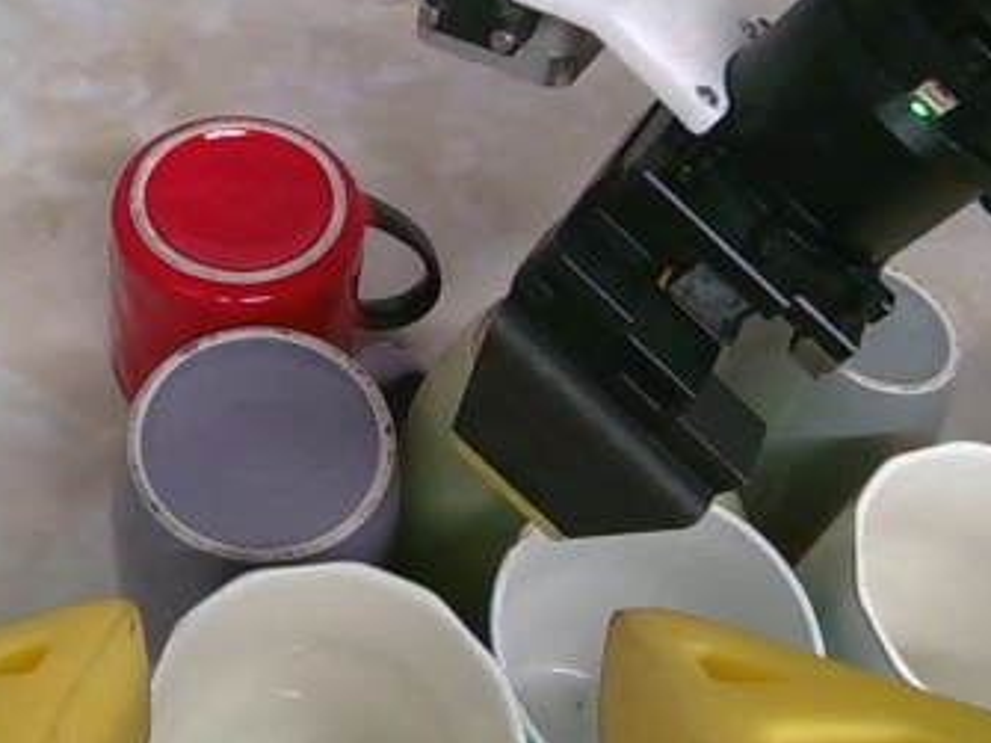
Prompt: In a horizontally flipped copy of this photo, which side would the teal mug at (720, 569) be on compared with the handle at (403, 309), left or right?
A) left
B) right
Response: A

Prompt: Would a gripper moving from the handle to the teal mug at (720, 569) need to go rightward in the frame?
A) no
B) yes
Response: B

Prompt: In a y-up frame laid over the photo, is the y component of the offset vector from the handle toward the teal mug at (720, 569) positive or negative?
A) positive
B) negative
Response: B

Prompt: Is the claim 'the handle is nearer the camera than the teal mug at (720, 569)' false?
A) yes
B) no
Response: A

Prompt: If both were identical tools, which would look smaller to this wrist camera, the teal mug at (720, 569) or the handle?
A) the handle
B) the teal mug
Response: A

Prompt: In top-left-origin pixel coordinates, would checking whether the y of the handle exceeds the y of the teal mug at (720, 569) return true?
A) yes
B) no
Response: B

